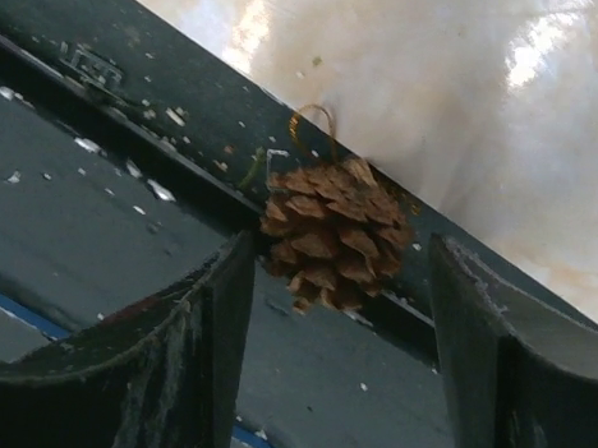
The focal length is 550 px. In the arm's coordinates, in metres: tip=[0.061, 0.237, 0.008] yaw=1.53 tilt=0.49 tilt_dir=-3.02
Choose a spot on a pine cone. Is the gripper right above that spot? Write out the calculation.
Pine cone: pixel (334, 217)
Where the gripper would land: (340, 243)
Offset right in the picture ≈ 0.000 m
Offset up in the picture ≈ 0.015 m
Picture right, in the arm's axes = (cos(yaw), sin(yaw)) = (cos(1.53), sin(1.53)) = (0.041, 0.999)
Picture up, in the arm's axes = (-sin(yaw), cos(yaw)) = (-0.999, 0.041)
Move = offset right × picture right + offset up × picture up = 0.000 × (0.041, 0.999) + 0.015 × (-0.999, 0.041) = (-0.015, 0.001) m
New position = tip + move = (0.061, 0.237) + (-0.015, 0.001) = (0.046, 0.238) m
Distance to move = √((-0.015)² + 0.001²) = 0.015 m
Lined up (within 0.02 m)? 0.015 < 0.02, so yes
